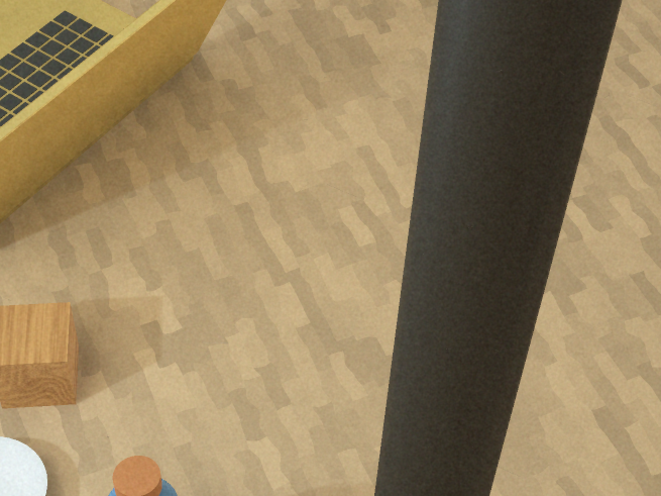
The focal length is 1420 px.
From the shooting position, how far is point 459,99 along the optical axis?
42.8cm

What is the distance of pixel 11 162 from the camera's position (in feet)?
3.50

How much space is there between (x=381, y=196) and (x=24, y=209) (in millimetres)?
304

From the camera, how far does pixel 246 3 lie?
4.557 ft

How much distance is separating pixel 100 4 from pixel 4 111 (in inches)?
6.47

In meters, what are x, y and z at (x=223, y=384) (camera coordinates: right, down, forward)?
(-0.082, 0.105, 1.095)

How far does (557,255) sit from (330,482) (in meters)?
0.29

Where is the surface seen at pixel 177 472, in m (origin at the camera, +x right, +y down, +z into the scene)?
(-0.113, 0.165, 1.044)

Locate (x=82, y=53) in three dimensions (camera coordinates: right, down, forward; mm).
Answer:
(-230, -180, 1319)

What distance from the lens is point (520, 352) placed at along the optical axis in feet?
1.77

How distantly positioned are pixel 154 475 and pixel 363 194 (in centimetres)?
40.4

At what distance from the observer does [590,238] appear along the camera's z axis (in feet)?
3.93

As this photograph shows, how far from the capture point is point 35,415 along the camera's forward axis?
3.525ft

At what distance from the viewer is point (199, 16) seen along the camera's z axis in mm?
1214

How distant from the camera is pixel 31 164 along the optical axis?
1.13m

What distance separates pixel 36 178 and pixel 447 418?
2.281ft

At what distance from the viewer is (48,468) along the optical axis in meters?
1.04
